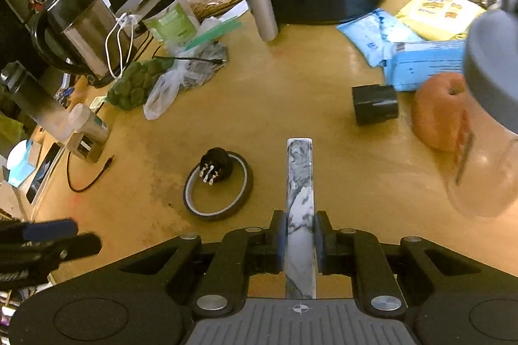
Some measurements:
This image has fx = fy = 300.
the small black box physical width ... 4.8 cm
proximity winner the orange fruit vs the marbled grey-white flat bar ... the marbled grey-white flat bar
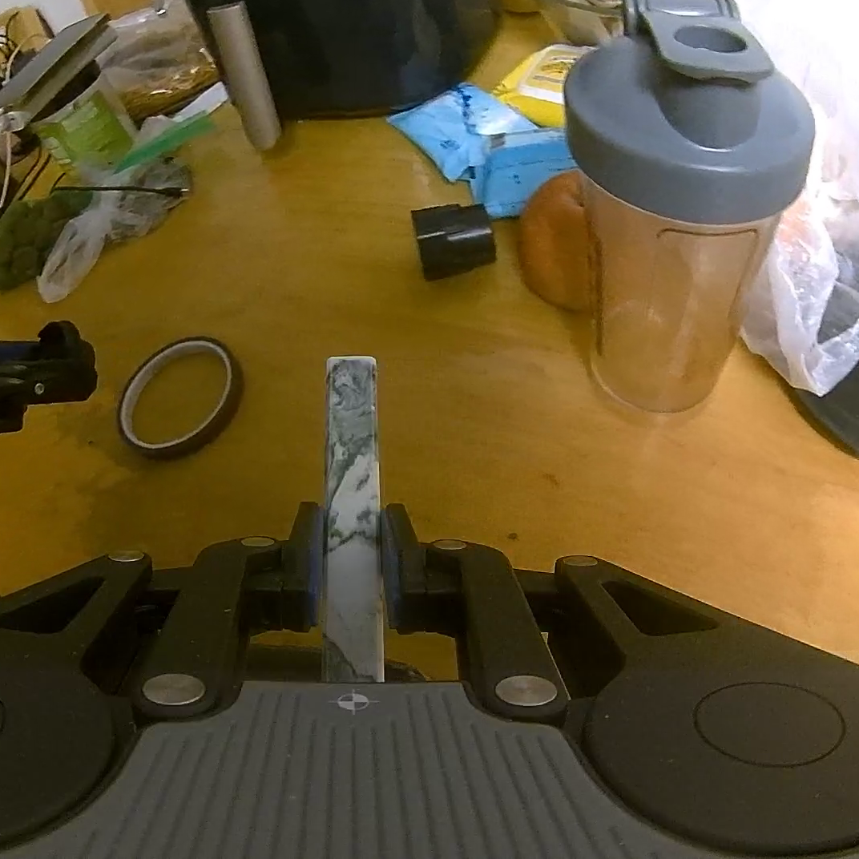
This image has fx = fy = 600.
proximity winner the shaker bottle vs the long flat bar ... the long flat bar
